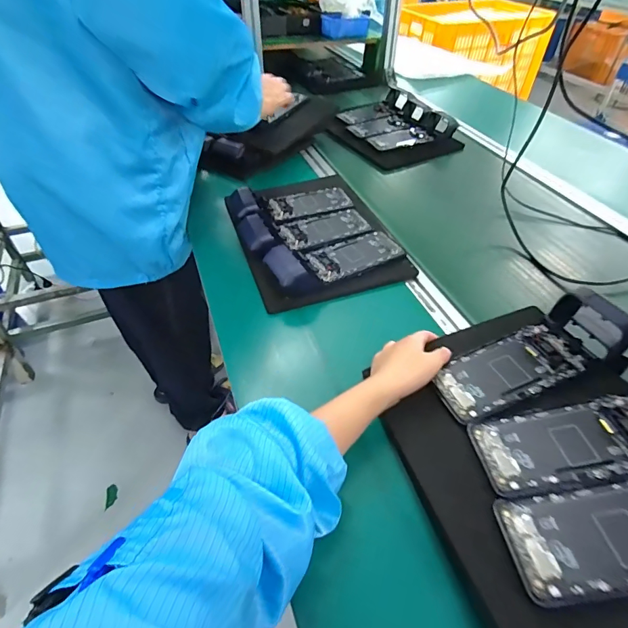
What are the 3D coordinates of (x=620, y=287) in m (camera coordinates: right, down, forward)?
(0.491, -0.043, 0.647)

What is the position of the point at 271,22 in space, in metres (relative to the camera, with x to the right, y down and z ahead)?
(-0.137, -0.929, 1.290)

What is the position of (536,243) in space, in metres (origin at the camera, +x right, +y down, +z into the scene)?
(0.425, -0.135, 0.771)

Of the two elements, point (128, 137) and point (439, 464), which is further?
point (128, 137)

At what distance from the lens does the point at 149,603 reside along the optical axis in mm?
202

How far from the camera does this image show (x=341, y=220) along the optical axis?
73.6 cm

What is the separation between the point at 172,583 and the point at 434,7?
2.671 meters

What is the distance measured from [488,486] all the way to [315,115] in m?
0.892

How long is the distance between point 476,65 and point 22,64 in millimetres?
2094

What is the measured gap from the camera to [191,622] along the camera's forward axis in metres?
0.213

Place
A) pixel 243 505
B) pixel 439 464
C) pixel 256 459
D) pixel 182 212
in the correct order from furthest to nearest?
pixel 182 212 → pixel 439 464 → pixel 256 459 → pixel 243 505

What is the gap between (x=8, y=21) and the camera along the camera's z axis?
0.488m

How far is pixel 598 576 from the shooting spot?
29.5 cm

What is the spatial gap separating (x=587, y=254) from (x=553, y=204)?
0.477ft

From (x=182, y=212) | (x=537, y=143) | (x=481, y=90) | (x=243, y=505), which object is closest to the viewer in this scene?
(x=243, y=505)

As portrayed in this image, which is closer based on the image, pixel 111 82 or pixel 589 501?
pixel 589 501

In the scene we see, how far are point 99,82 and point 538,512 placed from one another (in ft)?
2.301

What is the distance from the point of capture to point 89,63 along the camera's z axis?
52.3cm

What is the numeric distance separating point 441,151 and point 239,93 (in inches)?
23.36

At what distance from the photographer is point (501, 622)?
29.8cm

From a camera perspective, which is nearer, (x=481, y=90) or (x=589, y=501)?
(x=589, y=501)

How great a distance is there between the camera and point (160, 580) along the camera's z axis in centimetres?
21.4

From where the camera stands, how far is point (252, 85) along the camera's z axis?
60.6 cm
